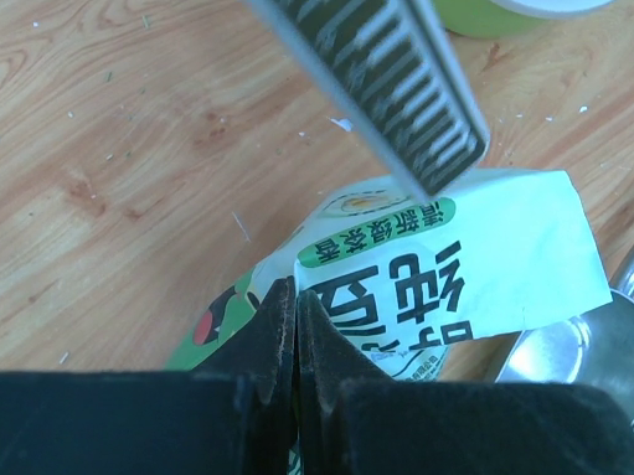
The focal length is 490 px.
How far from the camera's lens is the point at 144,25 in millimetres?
308

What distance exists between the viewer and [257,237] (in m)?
0.299

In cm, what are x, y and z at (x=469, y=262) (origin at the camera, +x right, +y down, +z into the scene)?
(5.2, 0.8, 16.6)

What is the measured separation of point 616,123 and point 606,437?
1.211ft

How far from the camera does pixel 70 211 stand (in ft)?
0.945

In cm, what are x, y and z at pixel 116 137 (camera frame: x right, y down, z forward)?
(-12.6, -6.3, 29.7)

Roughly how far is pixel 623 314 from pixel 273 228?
0.211 metres

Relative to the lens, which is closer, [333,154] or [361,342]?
[361,342]

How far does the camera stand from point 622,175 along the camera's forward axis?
0.333 m

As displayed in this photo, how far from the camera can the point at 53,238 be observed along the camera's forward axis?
0.285 meters

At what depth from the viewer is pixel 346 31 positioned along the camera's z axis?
0.064 metres

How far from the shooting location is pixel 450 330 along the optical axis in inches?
6.78

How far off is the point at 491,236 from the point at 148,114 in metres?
0.228

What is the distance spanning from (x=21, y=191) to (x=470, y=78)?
29.7cm

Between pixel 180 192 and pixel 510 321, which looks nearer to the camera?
pixel 510 321

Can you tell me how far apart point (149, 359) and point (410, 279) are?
186 mm

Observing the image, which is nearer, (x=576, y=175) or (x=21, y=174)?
(x=21, y=174)

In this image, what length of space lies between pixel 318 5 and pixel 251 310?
13.0 centimetres

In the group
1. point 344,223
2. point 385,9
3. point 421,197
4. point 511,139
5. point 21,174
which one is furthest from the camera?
point 511,139

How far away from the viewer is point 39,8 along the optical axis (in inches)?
11.88

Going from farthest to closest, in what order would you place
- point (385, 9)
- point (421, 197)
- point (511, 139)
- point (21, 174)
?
point (511, 139), point (21, 174), point (421, 197), point (385, 9)

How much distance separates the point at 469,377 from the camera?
0.302m

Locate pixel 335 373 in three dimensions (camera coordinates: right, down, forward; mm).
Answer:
(3, 23, 81)
